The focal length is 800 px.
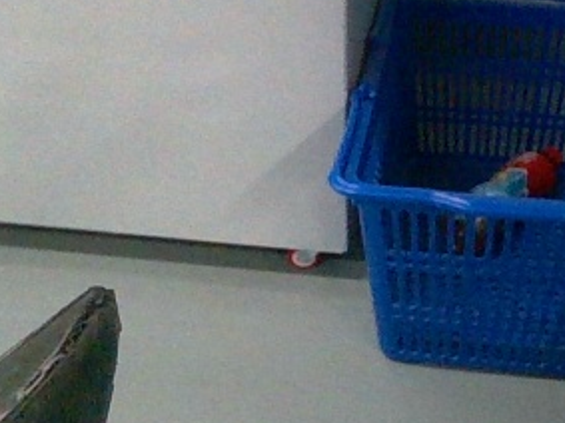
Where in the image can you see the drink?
(530, 178)

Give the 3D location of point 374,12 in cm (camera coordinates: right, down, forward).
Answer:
(10.3, -22.3, 87.3)

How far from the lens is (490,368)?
0.81 meters

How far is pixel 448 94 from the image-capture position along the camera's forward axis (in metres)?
1.05

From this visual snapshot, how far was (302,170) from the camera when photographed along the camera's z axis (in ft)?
2.73

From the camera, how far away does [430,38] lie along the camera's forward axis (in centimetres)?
101.2

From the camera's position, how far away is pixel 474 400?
2.585ft

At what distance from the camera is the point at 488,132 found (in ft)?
3.52

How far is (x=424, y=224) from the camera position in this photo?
2.363 ft

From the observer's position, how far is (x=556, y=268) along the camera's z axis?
71.5cm

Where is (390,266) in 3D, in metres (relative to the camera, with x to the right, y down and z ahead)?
(0.103, 0.051, 0.756)

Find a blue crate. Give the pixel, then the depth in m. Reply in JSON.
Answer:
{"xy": [534, 272], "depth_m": 0.723}
